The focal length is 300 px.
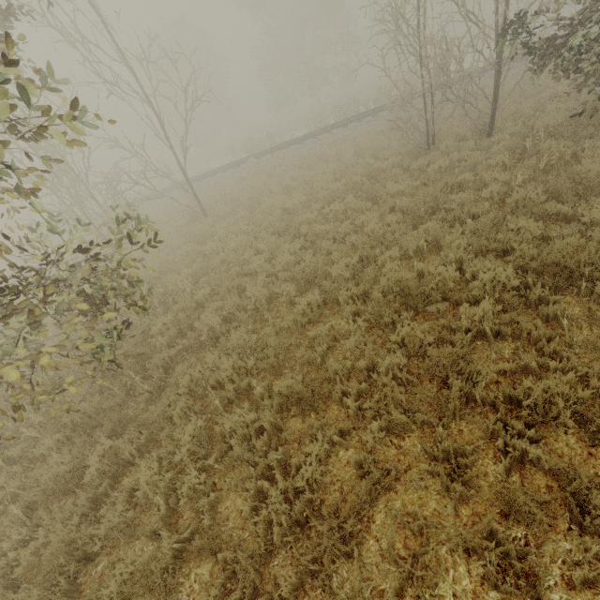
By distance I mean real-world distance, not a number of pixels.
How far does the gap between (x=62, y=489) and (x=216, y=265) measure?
250 inches

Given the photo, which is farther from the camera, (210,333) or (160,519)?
(210,333)

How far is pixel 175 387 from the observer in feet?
17.6

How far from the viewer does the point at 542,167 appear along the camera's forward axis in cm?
705

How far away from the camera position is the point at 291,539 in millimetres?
3041

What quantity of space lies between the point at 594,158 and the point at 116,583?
37.0ft

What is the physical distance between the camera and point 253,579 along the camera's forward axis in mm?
3006

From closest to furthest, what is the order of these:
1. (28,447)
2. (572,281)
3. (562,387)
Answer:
(562,387) < (572,281) < (28,447)

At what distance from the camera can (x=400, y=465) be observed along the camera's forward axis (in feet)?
11.6

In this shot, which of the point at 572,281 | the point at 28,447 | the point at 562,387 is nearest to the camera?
the point at 562,387

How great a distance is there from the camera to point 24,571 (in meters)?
4.11

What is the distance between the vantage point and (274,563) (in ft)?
10.6

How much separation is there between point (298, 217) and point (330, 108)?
1256 inches

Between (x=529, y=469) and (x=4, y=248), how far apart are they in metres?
6.70

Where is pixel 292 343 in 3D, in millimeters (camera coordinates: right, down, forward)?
(-133, 827, 5691)

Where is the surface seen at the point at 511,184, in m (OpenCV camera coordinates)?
(4.82, -2.64, 6.84)

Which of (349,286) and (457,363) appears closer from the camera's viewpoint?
(457,363)

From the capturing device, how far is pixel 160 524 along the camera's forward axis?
372 cm

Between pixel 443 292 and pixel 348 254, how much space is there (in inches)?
93.1

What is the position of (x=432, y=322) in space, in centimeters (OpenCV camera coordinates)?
(225, 39, 509)

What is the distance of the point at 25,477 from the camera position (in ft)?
17.2

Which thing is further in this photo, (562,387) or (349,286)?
(349,286)
